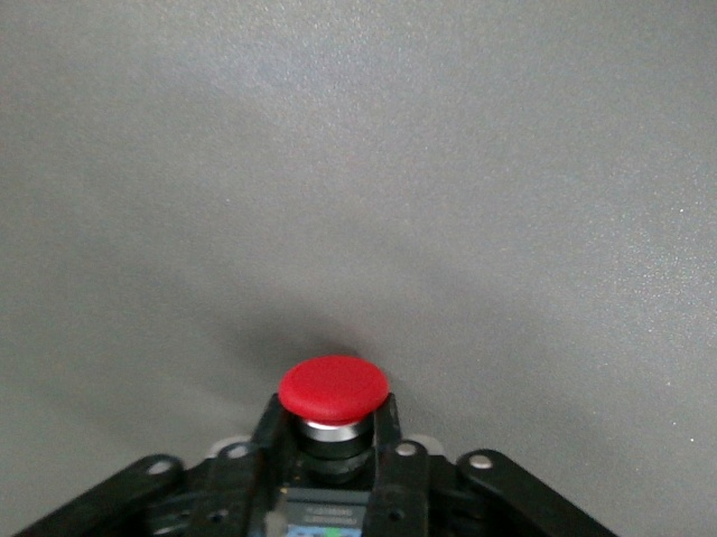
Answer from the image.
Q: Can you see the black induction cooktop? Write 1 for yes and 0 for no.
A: 0
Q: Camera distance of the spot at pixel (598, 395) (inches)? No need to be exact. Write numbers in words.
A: seven inches
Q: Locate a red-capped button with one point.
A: (334, 386)
